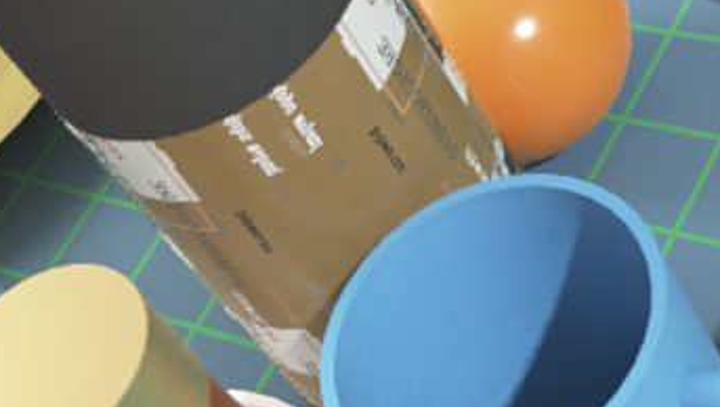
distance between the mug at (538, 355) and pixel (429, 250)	5 centimetres.
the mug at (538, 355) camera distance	47 centimetres.
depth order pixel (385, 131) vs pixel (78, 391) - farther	Pixel (385, 131).
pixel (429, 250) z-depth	44 centimetres.
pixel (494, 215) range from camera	43 centimetres.
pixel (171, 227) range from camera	44 centimetres.
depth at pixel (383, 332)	44 centimetres.
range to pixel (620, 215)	41 centimetres.
